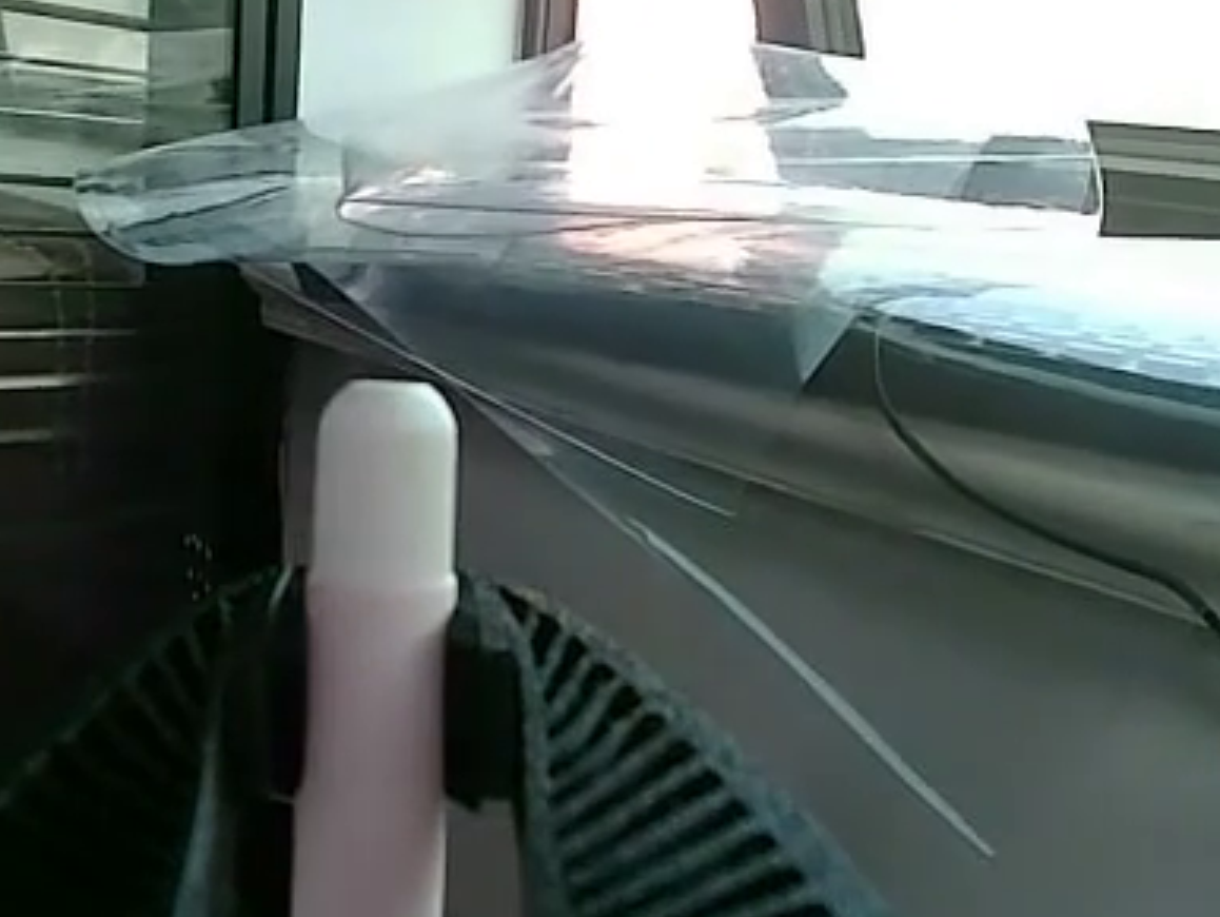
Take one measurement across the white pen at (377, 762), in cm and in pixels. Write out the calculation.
Real size ~ 1.2 cm
Endpoints: (306, 759), (442, 765)
Size in the image = sqrt((442 - 306)**2 + (765 - 759)**2) = 136 px
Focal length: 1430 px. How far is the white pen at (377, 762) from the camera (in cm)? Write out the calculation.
Distance from the camera = focal length * real size / size in the image = 1430 * 1.2 / 136 = 12.6 cm
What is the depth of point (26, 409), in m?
0.56
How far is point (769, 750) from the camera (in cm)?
42.9
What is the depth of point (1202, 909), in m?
0.34
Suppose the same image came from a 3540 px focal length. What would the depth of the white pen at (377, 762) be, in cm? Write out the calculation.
Distance from the camera = focal length * real size / size in the image = 3540 * 1.2 / 136 = 31.2 cm
